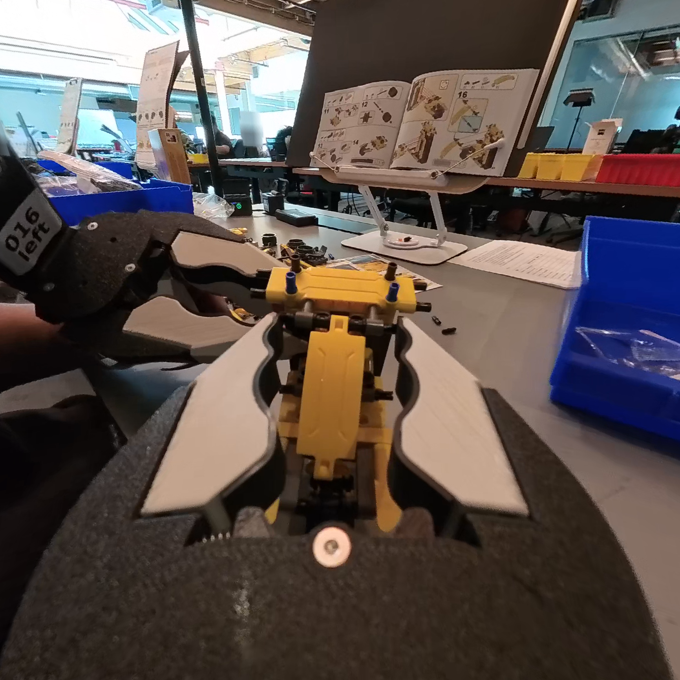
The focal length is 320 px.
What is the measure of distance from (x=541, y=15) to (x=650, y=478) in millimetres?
534

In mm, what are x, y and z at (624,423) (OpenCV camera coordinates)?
(210, 62, 232)

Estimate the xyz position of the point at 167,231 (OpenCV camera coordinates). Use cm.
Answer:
(-10.3, -6.5, 19.2)

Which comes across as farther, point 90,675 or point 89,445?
point 89,445

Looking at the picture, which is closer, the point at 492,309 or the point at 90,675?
the point at 90,675

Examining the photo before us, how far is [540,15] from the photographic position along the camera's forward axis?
1.325 feet

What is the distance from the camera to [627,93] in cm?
493.1

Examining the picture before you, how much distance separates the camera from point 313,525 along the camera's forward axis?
0.132 meters

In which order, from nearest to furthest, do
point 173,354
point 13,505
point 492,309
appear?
point 173,354, point 13,505, point 492,309

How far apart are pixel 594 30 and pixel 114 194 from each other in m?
7.679

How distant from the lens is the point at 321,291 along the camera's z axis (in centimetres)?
15.6

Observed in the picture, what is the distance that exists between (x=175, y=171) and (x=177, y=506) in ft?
3.908

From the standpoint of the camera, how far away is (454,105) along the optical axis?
1.497ft

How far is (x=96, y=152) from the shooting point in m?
4.728

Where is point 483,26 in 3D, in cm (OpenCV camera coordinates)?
(19.4, -42.1, 43.8)

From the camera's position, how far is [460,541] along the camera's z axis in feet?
0.211

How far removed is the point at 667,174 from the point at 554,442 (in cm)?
167.6

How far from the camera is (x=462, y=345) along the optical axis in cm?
33.3

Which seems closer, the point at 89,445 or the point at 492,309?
the point at 89,445

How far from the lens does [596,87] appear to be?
507.4 cm

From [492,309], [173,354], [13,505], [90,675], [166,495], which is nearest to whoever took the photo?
[90,675]

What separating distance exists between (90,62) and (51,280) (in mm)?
7194

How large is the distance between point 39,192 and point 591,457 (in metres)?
0.360
